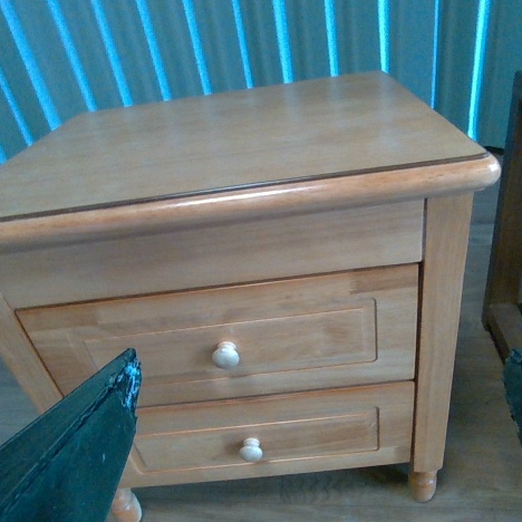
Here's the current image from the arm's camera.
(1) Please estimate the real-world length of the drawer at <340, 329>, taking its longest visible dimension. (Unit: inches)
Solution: 14.4 inches or so.
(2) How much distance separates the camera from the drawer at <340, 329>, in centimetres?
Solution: It's roughly 41.8 centimetres from the lens.
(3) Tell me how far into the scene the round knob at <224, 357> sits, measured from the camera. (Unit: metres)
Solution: Close to 0.414 metres.
